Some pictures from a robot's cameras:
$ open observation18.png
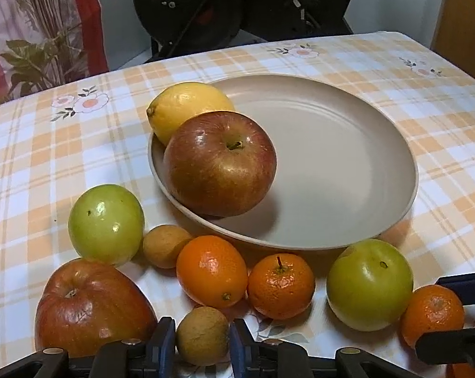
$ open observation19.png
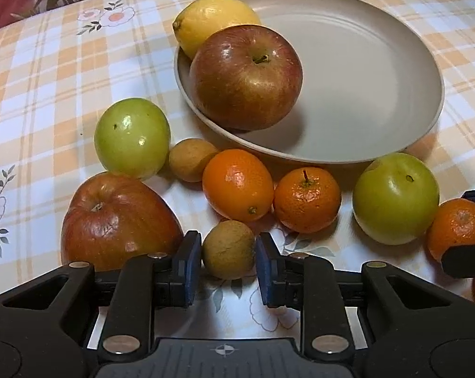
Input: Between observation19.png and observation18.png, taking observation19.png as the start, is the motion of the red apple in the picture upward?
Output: No.
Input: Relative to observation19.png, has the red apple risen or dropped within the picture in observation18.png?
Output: Dropped.
